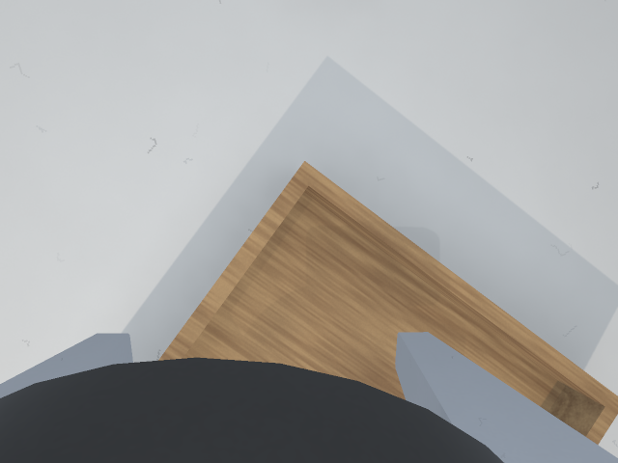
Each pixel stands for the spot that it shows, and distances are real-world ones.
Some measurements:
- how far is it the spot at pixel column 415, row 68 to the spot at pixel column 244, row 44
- 3.3 inches
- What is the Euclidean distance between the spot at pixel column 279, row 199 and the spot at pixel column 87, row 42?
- 4.6 inches
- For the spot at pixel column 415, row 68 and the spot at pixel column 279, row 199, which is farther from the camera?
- the spot at pixel column 415, row 68
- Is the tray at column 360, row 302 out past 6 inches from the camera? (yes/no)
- yes
